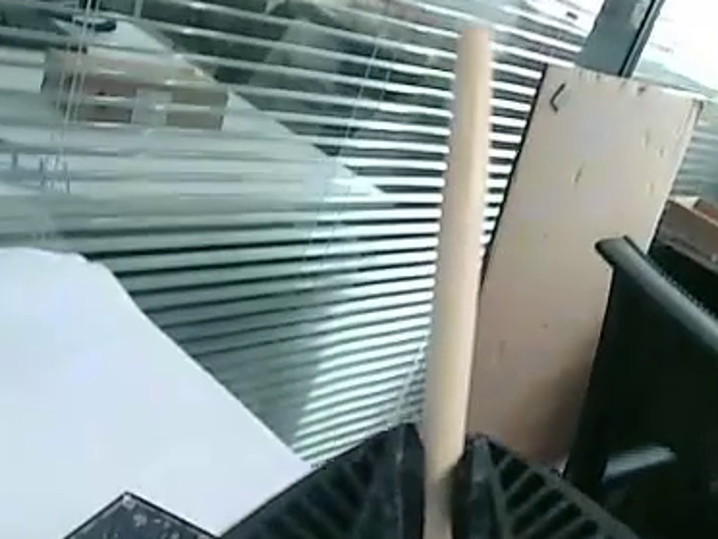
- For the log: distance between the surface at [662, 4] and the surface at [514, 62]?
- 0.30 m
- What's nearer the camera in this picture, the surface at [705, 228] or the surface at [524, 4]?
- the surface at [524, 4]
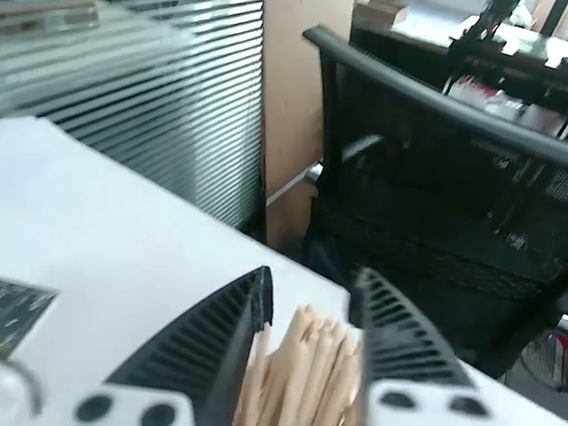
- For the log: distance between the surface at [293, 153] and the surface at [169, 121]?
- 0.48 m
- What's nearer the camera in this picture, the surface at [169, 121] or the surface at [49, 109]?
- the surface at [49, 109]
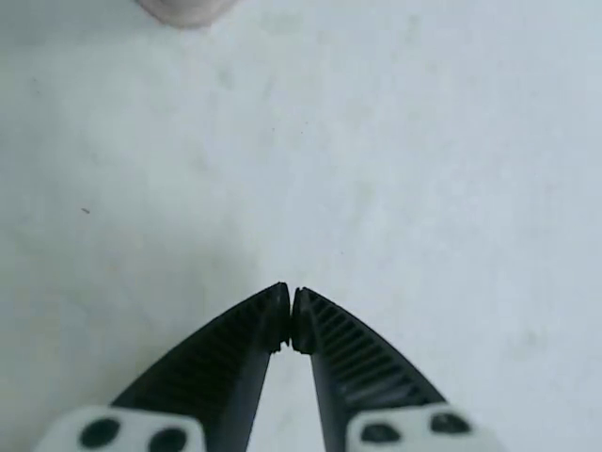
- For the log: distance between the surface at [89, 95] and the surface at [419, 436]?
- 0.17 m
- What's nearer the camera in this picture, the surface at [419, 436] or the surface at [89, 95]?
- the surface at [419, 436]
